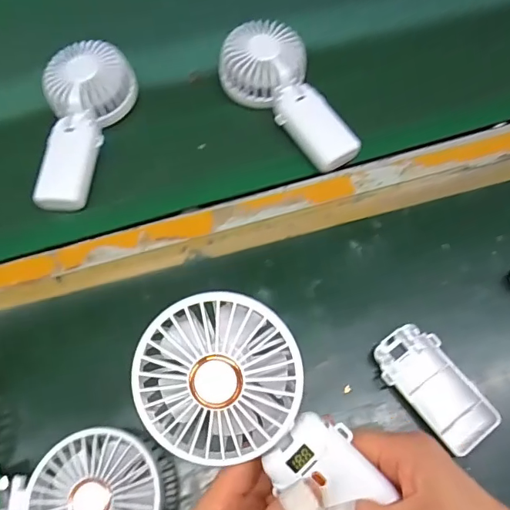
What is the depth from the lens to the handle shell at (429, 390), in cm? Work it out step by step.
Opposite edges: (387, 335), (483, 439)
True size parallel to the image plane ≈ 10.7 cm
Apparent size = √((483 - 387)² + (439 - 335)²) = 142 px
Focal length ≈ 470 px
Depth = focal length × true size / apparent size = 470 × 10.7 / 142 = 35.4 cm
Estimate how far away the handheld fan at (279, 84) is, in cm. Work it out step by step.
Opposite edges: (239, 25), (325, 173)
True size parallel to the image plane ≈ 16.9 cm
Apparent size = √((325 - 239)² + (173 - 25)²) = 171 px
Depth = focal length × true size / apparent size = 470 × 16.9 / 171 = 46.5 cm
